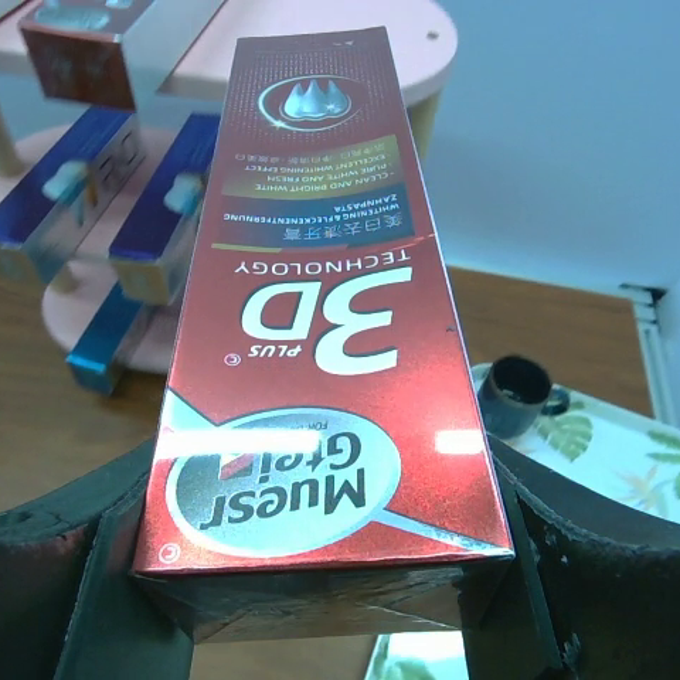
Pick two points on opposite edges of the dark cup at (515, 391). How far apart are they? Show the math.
Real size ≈ 7.2 cm
Edge pixels: (499, 358), (532, 423)
Size in pixels = √((532 − 499)² + (423 − 358)²) = 73 px
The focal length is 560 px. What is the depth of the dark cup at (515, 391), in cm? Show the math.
Distance = focal length × real size / size in pixels = 560 × 7.2 / 73 = 55.2 cm
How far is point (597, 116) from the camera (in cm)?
59.9
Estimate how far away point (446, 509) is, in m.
0.086
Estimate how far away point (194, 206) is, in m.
0.441
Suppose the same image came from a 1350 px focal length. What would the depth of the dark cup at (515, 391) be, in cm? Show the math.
Distance = focal length × real size / size in pixels = 1350 × 7.2 / 73 = 133.2 cm
